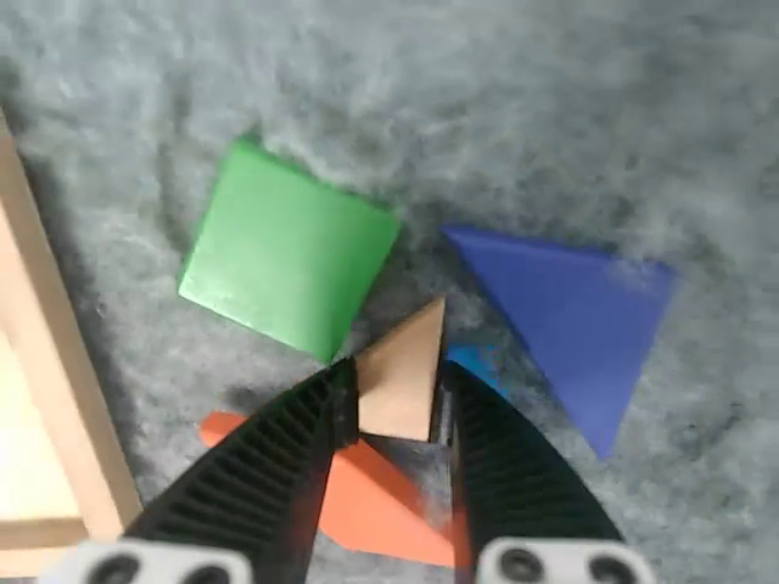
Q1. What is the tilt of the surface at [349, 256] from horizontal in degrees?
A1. 5

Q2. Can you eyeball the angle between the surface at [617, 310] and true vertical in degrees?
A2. 79

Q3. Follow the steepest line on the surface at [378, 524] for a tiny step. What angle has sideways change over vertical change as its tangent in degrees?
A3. 85

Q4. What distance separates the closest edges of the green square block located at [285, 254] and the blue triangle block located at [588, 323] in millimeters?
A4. 10

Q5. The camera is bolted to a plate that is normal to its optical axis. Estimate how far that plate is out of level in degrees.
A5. 23

